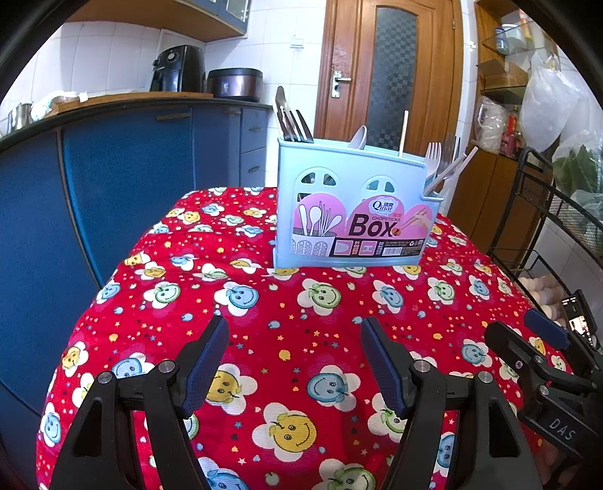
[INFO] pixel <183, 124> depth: 58 cm
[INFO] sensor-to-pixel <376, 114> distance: 113 cm
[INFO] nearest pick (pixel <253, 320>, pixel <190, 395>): Pixel <190, 395>
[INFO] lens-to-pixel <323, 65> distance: 101 cm
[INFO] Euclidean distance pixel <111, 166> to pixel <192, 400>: 56 cm
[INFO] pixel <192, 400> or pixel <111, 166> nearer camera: Pixel <192, 400>
